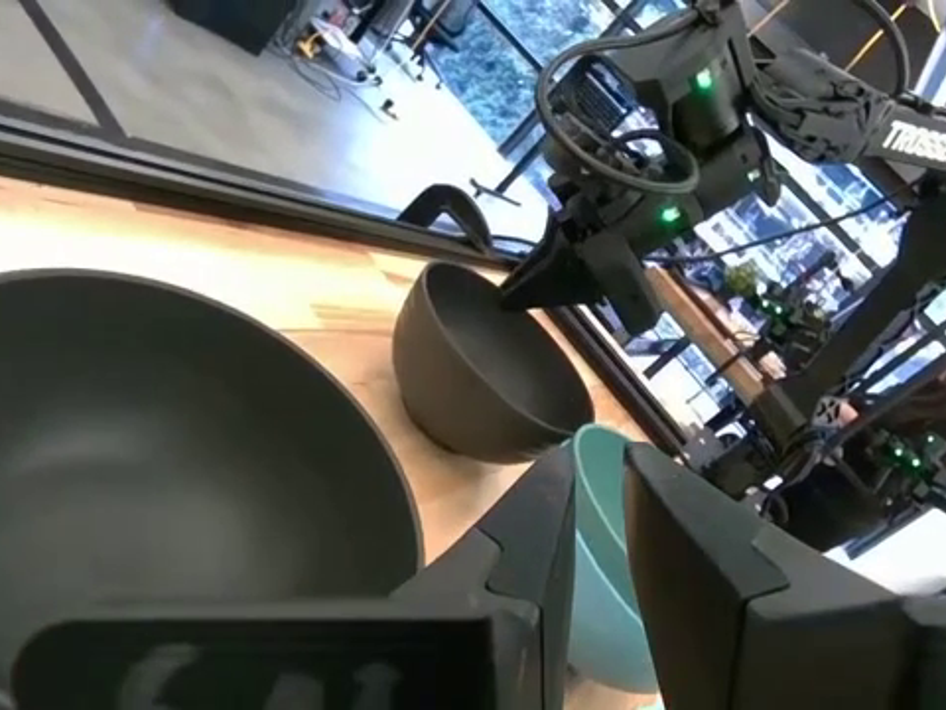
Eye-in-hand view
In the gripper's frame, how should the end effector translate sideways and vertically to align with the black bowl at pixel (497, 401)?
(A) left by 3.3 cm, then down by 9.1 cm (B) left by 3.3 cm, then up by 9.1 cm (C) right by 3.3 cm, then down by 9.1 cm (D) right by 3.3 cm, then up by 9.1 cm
A
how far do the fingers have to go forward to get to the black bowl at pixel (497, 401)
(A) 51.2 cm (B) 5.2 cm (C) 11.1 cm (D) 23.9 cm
D
